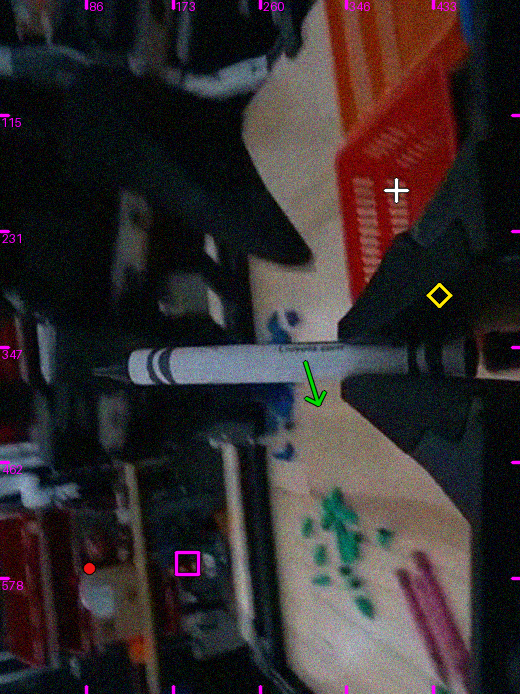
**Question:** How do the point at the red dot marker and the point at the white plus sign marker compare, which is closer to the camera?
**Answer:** the point at the white plus sign marker

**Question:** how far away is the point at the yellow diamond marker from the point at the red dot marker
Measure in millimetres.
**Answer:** 2900 mm

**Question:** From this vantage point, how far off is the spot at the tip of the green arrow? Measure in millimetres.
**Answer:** 548 mm

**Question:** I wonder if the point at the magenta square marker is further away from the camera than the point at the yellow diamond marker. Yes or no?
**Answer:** yes

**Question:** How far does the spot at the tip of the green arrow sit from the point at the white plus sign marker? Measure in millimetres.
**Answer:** 239 mm

